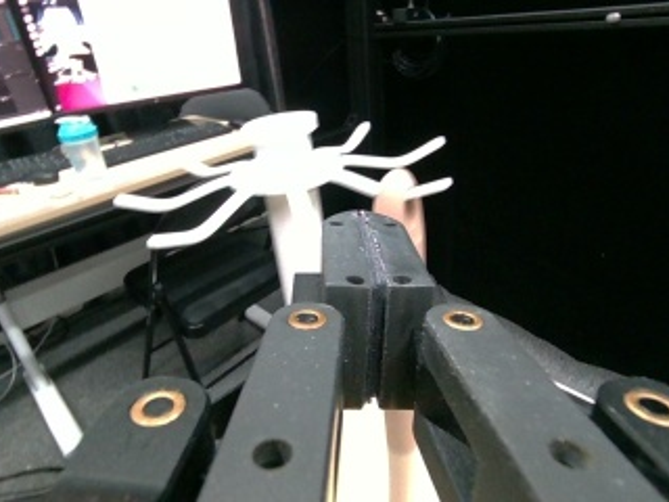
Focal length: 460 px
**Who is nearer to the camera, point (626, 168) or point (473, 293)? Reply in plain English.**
Point (626, 168) is nearer.

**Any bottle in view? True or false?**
True

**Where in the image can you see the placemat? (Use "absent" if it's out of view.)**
absent

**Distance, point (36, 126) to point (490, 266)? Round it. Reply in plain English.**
About 1.4 metres.

